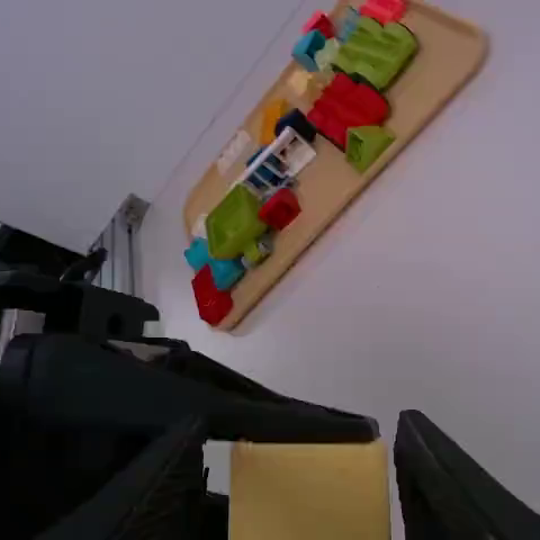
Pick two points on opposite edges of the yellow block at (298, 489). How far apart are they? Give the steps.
Physical size ≈ 3.3 cm
Endpoints: (230, 489), (387, 489)
Apparent size = 387 - 230 = 157 px
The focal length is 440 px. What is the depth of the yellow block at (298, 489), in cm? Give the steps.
Distance from the camera = focal length * physical size / apparent size = 440 * 3.3 / 157 = 9.2 cm
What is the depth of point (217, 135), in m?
0.682
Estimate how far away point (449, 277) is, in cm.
30.8
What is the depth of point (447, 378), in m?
0.283
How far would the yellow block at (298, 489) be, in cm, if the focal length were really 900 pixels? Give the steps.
Distance from the camera = focal length * physical size / apparent size = 900 * 3.3 / 157 = 18.9 cm
